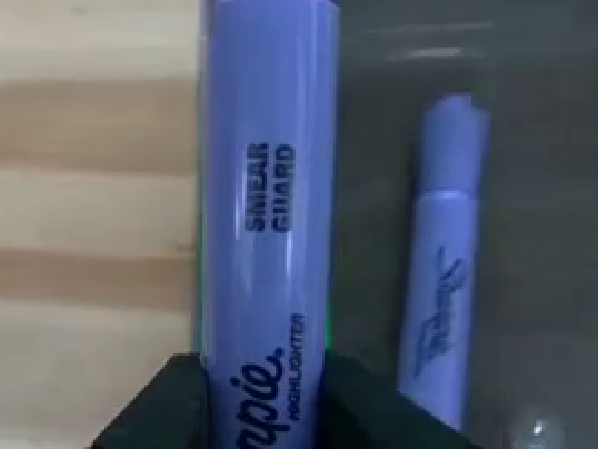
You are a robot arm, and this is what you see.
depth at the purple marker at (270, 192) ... 9 cm.
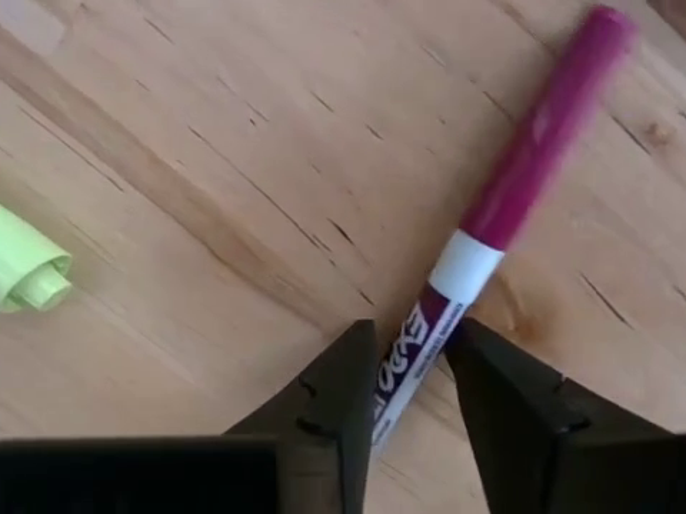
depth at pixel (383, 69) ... 9 cm.
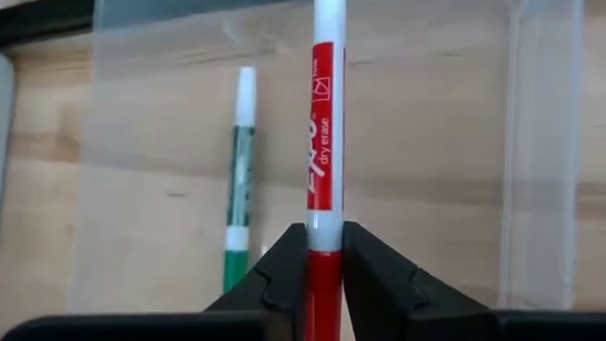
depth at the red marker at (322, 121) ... 10 cm.
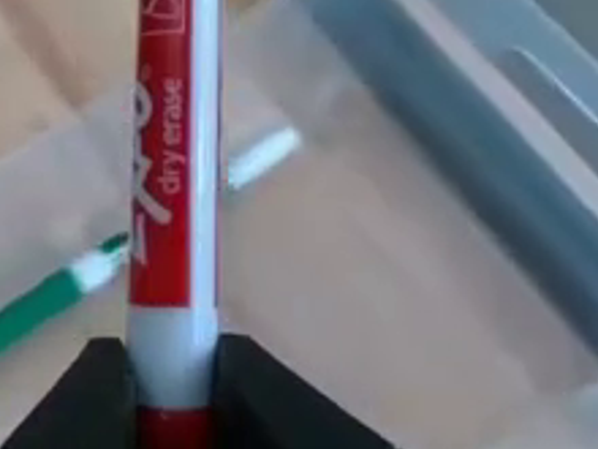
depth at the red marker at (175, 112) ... 10 cm.
